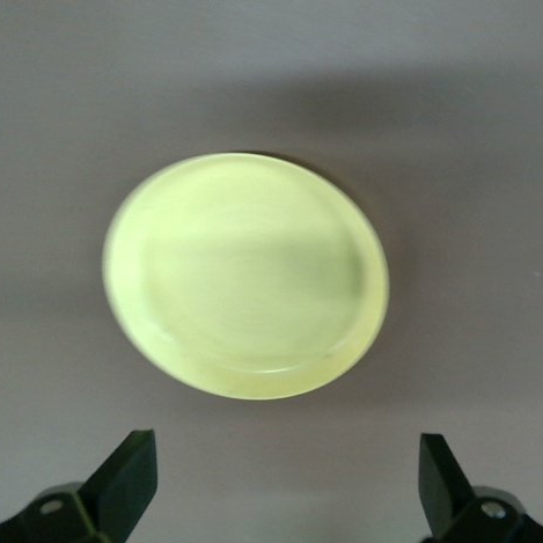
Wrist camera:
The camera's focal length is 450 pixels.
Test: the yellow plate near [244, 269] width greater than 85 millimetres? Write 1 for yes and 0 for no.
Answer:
1
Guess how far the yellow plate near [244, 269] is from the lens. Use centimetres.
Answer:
The yellow plate near [244, 269] lies at roughly 31.0 centimetres from the camera.
